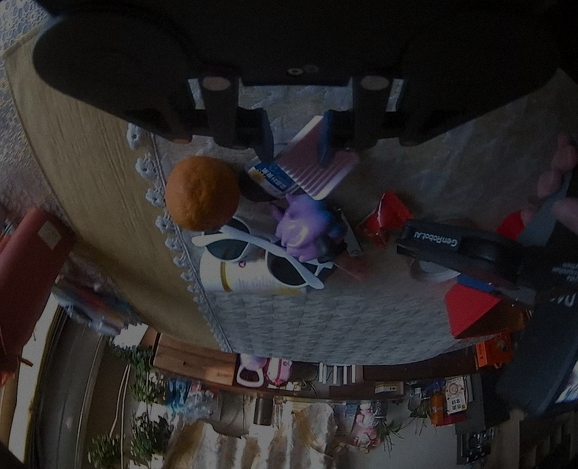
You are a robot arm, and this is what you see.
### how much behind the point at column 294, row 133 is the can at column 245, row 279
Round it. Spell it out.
Six centimetres

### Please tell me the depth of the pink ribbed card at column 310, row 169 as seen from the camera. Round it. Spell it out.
Fifteen centimetres

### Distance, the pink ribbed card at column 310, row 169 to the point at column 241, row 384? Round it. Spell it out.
One hundred sixty-four centimetres

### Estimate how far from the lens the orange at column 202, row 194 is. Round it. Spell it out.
Sixteen centimetres

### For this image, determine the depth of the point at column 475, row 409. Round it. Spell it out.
One hundred forty-six centimetres

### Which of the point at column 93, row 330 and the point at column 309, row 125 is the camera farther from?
The point at column 93, row 330

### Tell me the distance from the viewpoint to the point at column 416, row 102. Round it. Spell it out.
Six centimetres

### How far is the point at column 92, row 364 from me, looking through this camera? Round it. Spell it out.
One hundred sixteen centimetres

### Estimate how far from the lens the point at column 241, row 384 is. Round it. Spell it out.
One hundred forty centimetres

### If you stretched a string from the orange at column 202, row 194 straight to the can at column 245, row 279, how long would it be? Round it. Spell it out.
Ten centimetres

